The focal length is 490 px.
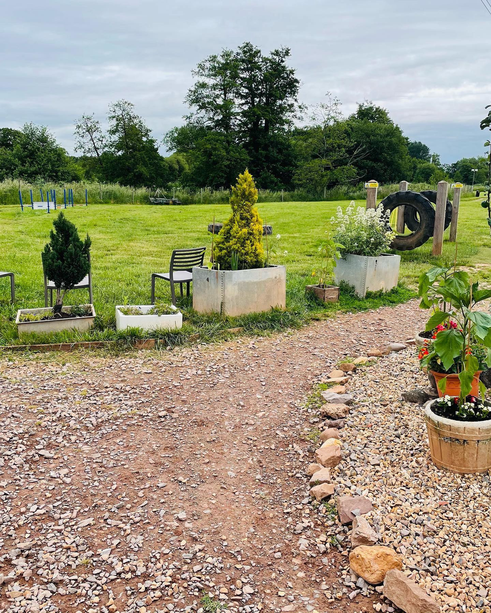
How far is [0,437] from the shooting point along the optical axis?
12.2 ft

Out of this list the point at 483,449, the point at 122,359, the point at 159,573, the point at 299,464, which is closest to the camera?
the point at 159,573

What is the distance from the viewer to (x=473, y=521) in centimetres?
267

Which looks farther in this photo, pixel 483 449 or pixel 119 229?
pixel 119 229

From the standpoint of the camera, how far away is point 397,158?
147ft

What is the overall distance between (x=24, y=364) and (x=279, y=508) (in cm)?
338

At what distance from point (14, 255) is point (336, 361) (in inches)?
327

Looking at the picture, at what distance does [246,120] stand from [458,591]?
41712 mm

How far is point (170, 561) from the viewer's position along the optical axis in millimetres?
2574

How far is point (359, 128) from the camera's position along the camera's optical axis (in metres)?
43.0

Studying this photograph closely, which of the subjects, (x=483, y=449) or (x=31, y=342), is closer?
(x=483, y=449)

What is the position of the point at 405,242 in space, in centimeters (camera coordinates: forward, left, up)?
(1143, -374, 149)

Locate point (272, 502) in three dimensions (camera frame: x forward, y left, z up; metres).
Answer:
(3.11, -0.17, -1.25)

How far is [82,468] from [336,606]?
193 centimetres

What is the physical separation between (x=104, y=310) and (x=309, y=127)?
36.9 metres

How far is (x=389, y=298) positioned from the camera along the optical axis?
316 inches

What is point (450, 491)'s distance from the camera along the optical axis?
2.90 m

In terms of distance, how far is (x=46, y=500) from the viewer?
3049 millimetres

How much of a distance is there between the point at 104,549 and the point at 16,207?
2320 cm

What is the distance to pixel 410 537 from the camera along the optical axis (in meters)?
2.58

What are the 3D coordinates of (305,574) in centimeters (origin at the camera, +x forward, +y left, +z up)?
(253, -31, -139)

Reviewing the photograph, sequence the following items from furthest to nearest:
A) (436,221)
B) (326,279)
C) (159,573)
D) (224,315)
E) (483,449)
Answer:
(436,221) > (326,279) > (224,315) > (483,449) > (159,573)

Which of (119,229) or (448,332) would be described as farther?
(119,229)
